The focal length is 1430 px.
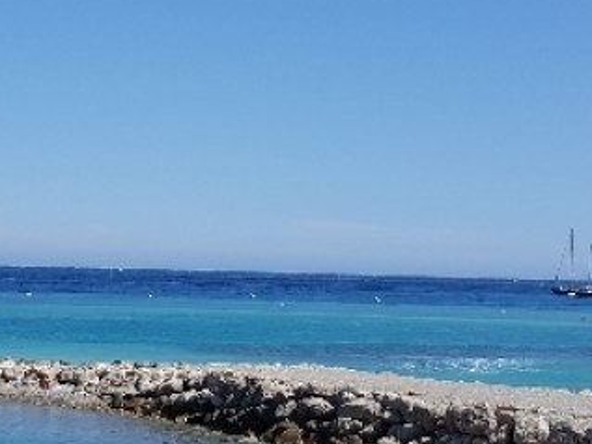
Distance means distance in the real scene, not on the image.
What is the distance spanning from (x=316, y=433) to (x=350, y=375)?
323 inches

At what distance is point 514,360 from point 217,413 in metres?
33.6

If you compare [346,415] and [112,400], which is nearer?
[346,415]

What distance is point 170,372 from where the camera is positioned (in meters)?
51.3

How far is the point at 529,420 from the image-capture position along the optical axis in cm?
3508

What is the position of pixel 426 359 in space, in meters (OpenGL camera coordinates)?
(6.76, -7.16, -74.95)

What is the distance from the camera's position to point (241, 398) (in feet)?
146

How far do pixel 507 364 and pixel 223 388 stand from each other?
28.7 metres

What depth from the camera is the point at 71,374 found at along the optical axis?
175 feet

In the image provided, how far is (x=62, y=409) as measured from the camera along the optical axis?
159 ft

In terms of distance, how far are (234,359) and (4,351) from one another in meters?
12.5

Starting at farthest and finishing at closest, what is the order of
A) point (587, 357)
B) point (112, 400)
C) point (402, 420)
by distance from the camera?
point (587, 357) > point (112, 400) > point (402, 420)

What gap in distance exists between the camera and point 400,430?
38.0 meters

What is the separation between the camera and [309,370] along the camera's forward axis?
49.9 metres

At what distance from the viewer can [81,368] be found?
54.2m

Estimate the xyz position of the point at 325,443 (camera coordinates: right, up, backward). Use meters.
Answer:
(0.80, -6.05, -39.07)

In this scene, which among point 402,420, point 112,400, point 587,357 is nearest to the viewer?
point 402,420

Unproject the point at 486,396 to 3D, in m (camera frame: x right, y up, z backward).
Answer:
(5.39, -4.98, -41.14)

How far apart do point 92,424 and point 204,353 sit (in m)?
31.4

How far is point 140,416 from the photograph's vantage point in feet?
153

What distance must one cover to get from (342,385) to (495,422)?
832cm

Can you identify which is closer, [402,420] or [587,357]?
[402,420]
